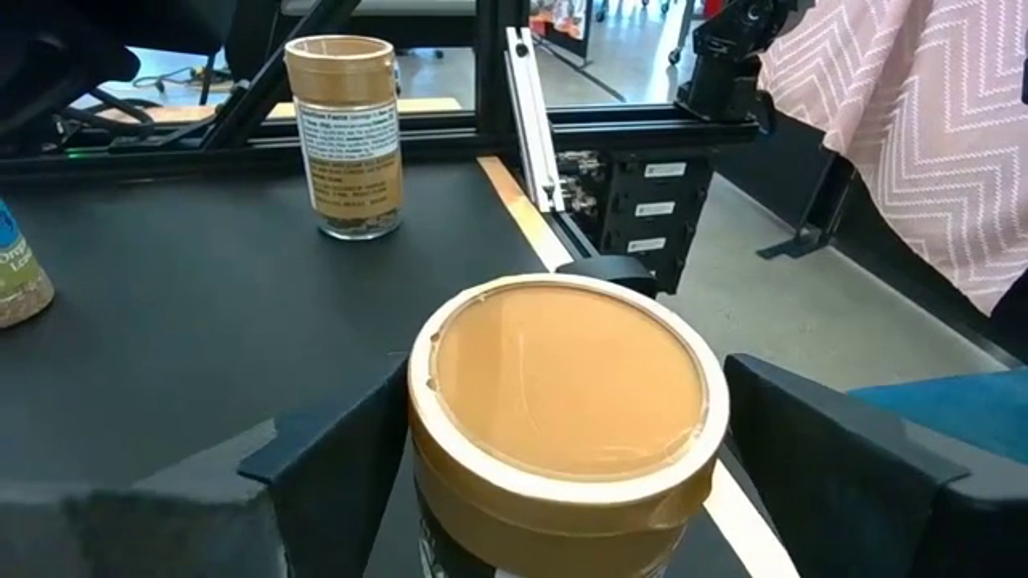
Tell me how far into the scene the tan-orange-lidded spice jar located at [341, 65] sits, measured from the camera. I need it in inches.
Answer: Roughly 10.7 inches
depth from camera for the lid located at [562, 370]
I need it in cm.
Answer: Roughly 9.5 centimeters
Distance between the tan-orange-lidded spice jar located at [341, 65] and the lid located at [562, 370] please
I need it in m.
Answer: Roughly 0.245 meters
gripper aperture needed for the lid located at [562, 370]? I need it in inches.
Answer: Roughly 2.1 inches
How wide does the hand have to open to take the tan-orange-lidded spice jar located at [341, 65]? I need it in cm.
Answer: Roughly 5.5 centimeters
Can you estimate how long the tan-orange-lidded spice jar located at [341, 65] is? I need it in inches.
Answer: Roughly 4.7 inches
